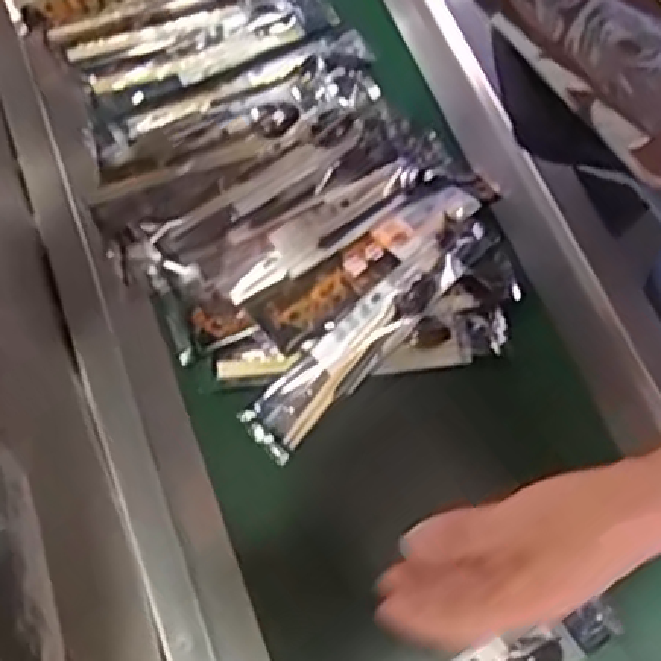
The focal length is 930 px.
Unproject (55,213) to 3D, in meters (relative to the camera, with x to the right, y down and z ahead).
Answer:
(-0.247, -0.105, 0.844)

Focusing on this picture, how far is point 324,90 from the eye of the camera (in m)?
0.83

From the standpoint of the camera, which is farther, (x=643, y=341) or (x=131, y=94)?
(x=131, y=94)

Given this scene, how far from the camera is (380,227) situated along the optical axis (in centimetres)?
76.9

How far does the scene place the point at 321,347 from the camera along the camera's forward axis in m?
0.73

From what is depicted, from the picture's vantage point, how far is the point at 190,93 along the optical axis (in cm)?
85.7

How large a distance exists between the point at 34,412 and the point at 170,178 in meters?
0.23

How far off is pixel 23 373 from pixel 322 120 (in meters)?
0.33

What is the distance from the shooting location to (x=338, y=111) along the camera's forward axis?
811 millimetres

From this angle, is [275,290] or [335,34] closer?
[275,290]

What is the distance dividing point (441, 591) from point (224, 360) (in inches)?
13.49

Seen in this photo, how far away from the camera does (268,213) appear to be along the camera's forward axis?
79.3cm

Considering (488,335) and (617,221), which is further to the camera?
(617,221)

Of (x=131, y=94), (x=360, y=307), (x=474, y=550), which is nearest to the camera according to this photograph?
(x=474, y=550)

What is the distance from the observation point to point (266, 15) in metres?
0.89

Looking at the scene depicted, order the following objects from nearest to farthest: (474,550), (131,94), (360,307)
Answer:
(474,550) < (360,307) < (131,94)

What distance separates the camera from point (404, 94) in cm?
83.2

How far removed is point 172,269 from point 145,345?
0.221ft

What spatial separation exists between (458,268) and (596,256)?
125 millimetres

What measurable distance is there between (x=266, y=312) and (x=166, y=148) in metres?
0.20

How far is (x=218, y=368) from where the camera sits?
0.74 m

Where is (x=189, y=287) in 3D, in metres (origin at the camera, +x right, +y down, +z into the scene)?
(-0.116, -0.035, 0.765)

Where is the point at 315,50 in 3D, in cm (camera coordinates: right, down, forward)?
(-1.4, -25.7, 86.0)
